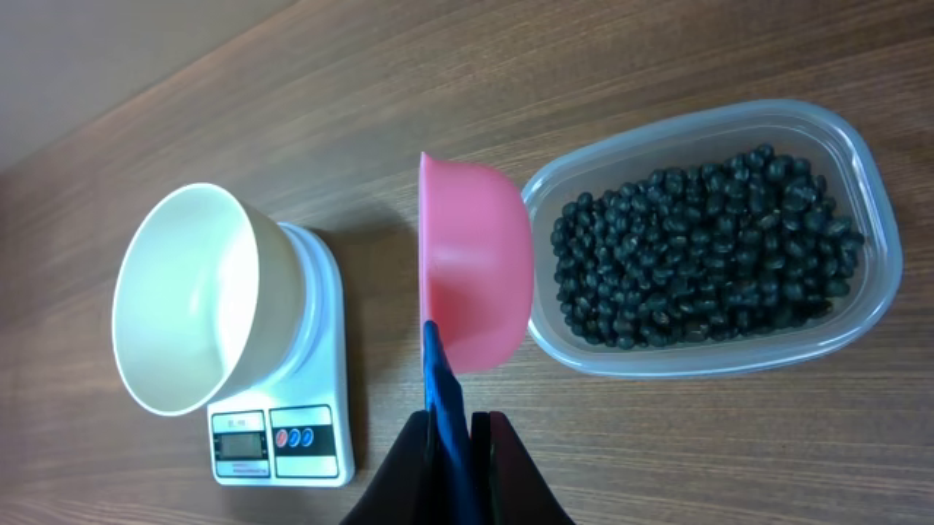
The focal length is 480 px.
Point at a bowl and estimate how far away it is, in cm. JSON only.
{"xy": [698, 137], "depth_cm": 23.2}
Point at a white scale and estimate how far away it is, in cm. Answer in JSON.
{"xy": [278, 425], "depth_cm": 38.3}
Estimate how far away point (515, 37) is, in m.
0.367
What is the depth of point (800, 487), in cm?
24.2
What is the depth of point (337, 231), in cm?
41.8
